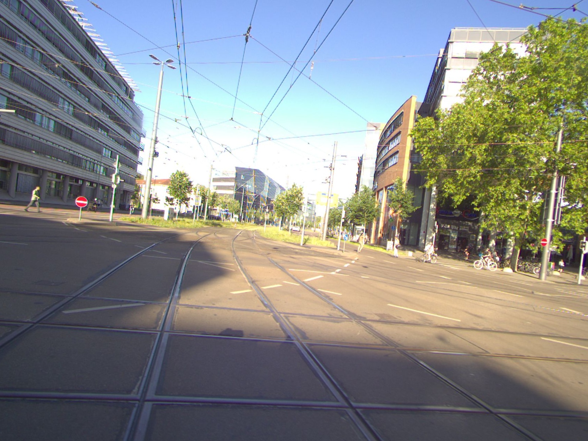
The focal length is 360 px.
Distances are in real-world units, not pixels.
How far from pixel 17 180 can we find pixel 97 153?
1983cm

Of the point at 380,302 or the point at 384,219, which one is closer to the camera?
the point at 380,302

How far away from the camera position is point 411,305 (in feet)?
26.6

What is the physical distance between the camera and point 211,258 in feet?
39.9

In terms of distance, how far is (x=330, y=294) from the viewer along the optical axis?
27.0 feet

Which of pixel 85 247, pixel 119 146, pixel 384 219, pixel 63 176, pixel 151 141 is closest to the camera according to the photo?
pixel 85 247

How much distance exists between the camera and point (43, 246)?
33.0ft

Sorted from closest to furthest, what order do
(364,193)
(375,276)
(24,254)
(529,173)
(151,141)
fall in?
1. (24,254)
2. (375,276)
3. (529,173)
4. (151,141)
5. (364,193)

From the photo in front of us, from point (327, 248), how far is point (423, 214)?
3121 cm

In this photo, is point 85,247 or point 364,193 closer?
point 85,247

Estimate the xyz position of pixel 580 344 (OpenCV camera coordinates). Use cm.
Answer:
(512, 214, 630)

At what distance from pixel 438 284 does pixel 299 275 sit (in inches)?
221

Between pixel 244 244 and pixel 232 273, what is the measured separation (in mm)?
11945

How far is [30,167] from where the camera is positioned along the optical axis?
1807 inches

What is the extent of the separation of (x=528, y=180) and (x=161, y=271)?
33.8 m

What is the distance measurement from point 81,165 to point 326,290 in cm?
5909

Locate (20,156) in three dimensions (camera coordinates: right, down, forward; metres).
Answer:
(-30.67, -6.85, 41.73)

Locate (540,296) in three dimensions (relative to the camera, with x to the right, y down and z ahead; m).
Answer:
(9.58, 2.84, 13.78)

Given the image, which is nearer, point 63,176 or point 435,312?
point 435,312

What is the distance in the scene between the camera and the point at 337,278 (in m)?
11.3

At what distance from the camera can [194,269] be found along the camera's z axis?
9.54 meters

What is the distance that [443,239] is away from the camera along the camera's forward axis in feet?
199

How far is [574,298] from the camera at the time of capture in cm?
1451
